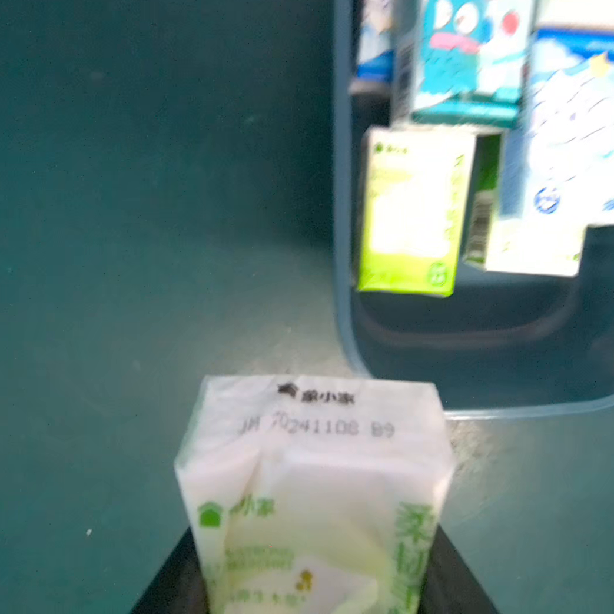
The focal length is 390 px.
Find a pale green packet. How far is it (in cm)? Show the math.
Pixel: (417, 161)
Edge pixels: (362, 206), (464, 212)
Size in the image = sqrt((464 - 362)^2 + (212 - 206)^2) = 102 px
True size: about 5.2 cm
Distance from the camera = focal length * true size / size in the image = 390 * 5.2 / 102 = 19.9 cm
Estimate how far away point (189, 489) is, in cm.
6.2
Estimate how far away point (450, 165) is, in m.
0.192
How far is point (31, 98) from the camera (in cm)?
19.7
